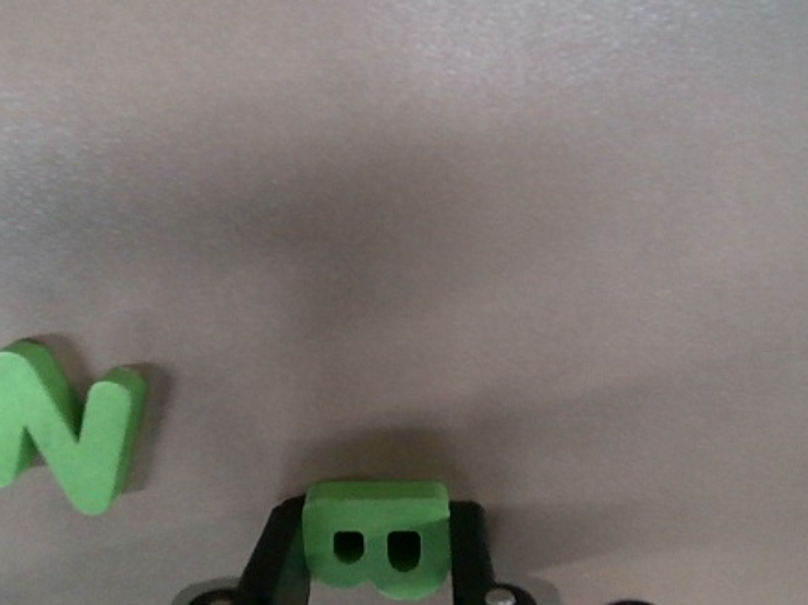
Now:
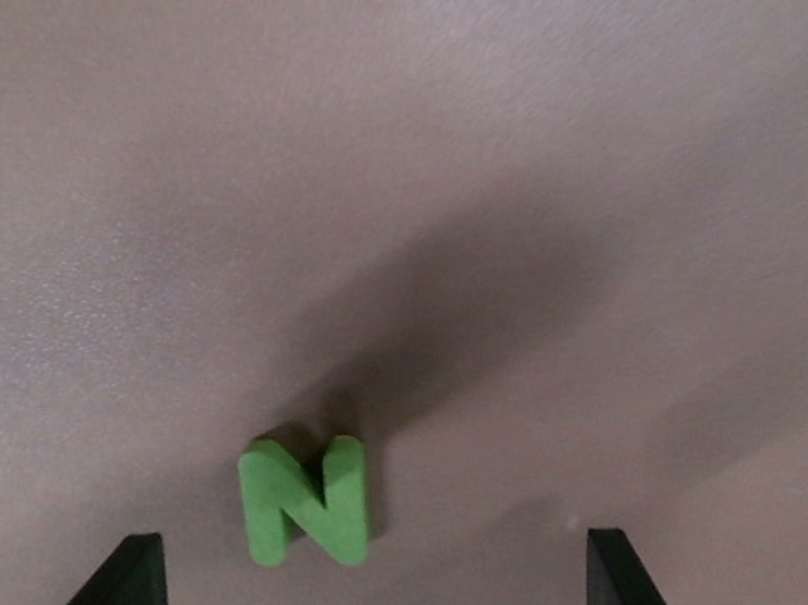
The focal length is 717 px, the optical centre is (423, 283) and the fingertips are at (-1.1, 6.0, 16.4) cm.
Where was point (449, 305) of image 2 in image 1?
[294, 263]
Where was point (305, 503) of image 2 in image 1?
[55, 429]
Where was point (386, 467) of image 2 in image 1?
[166, 419]
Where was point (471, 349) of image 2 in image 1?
[309, 310]
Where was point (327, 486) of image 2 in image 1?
[87, 417]
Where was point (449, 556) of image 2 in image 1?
[203, 535]
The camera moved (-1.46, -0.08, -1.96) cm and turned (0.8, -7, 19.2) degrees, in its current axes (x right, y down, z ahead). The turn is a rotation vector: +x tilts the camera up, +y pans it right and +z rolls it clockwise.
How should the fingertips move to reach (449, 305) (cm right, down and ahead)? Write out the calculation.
In image 1: (294, 263)
Lens distortion: small
Corrected for the turn = (294, 263) rotated by (-0.8, 7, -19.2) degrees = (384, 302)
Shift in x = 384 - 449 = -65 px
Pixels from centre = 384 - 423 = -39 px
Depth = (focal length * move right - pixels from centre * move ahead) / shift = (717 * (-1.46) - (-39) * (-1.96)) / (-65) = (-1046.82 - 76.44) / (-65) = -1123.26 / (-65) = 17.3 cm
Right of the camera = (x - centre x) * depth / focal length = (449 - 423) * 17.3 / 717 = 0.6 cm
Down from the camera = (y - centre y) * depth / focal length = (305 - 283) * 17.3 / 717 = 0.5 cm
From the fingertips = (right, down, depth) - fingertips = (0.6, 0.5, 17.3) - (-1.1, 6.0, 16.4) = (1.7, -5.5, 0.9) cm
Is that point where the fingertips would close? no
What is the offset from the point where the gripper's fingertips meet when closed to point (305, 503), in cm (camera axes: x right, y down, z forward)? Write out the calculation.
In image 1: (55, 429)
Lens distortion: small
Corrected for the turn = (55, 429) rotated by (-0.8, 7, -19.2) degrees = (223, 526)
Shift in x = 223 - 305 = -82 px
Pixels from centre = 223 - 423 = -200 px
Depth = (focal length * move right - pixels from centre * move ahead) / shift = (717 * (-1.46) - (-200) * (-1.96)) / (-82) = (-1046.82 - 392) / (-82) = -1438.82 / (-82) = 17.5 cm
Right of the camera = (x - centre x) * depth / focal length = (305 - 423) * 17.5 / 717 = -2.9 cm
Down from the camera = (y - centre y) * depth / focal length = (503 - 283) * 17.5 / 717 = 5.4 cm
From the fingertips = (right, down, depth) - fingertips = (-2.9, 5.4, 17.5) - (-1.1, 6.0, 16.4) = (-1.8, -0.6, 1.1) cm
Is that point where the fingertips would close? maybe
